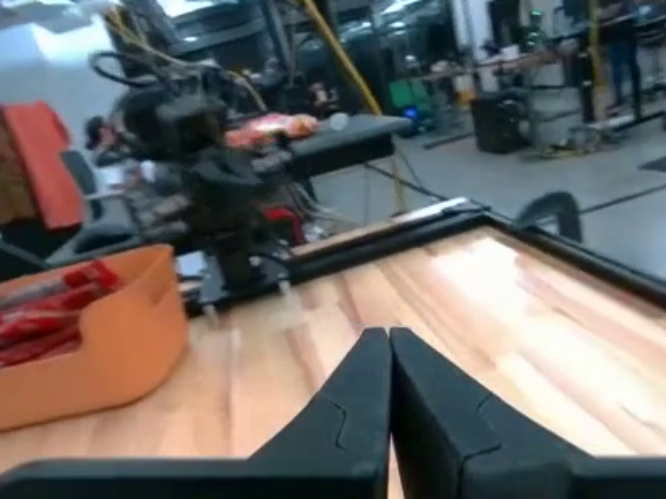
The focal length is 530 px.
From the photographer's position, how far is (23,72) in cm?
459.6

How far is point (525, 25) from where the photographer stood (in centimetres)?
467.3

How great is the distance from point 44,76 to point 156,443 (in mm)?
5102

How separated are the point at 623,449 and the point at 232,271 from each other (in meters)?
0.530

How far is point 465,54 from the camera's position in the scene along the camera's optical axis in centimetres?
528.1

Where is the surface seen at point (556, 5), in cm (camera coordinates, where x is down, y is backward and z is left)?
(-196.5, -418.3, -180.4)

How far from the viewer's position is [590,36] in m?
3.893

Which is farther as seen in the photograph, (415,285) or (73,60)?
(73,60)

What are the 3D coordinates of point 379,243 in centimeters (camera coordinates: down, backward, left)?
(-0.8, -75.8, -6.8)

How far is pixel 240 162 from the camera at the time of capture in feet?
1.729

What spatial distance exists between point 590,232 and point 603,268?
7.818 ft

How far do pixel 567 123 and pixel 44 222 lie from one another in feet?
14.572

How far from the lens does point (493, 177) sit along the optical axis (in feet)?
13.499

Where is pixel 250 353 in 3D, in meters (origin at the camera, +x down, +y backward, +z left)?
(0.115, -0.575, 0.090)

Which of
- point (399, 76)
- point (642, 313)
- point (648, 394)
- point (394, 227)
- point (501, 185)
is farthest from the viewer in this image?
point (399, 76)

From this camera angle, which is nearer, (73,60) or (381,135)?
(381,135)

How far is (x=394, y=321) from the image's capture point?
0.560 metres

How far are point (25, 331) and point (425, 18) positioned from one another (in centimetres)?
542.8

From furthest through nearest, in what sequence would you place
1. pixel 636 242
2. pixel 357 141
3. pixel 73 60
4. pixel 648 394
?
pixel 73 60, pixel 636 242, pixel 357 141, pixel 648 394

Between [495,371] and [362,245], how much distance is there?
0.387 meters

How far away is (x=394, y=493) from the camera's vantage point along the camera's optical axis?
1.096ft

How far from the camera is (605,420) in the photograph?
34.5 centimetres

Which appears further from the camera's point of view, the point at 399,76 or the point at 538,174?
the point at 399,76
